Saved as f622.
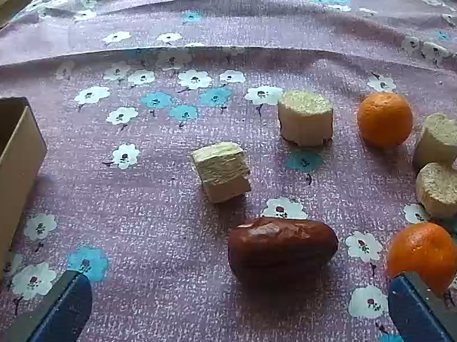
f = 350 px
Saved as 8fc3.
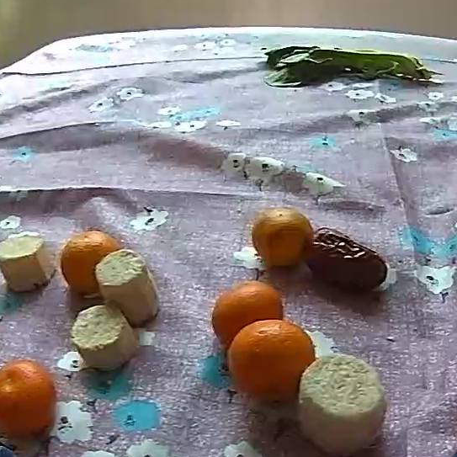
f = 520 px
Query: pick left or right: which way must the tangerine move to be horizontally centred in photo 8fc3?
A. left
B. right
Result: B
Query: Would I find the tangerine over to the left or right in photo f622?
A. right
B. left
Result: A
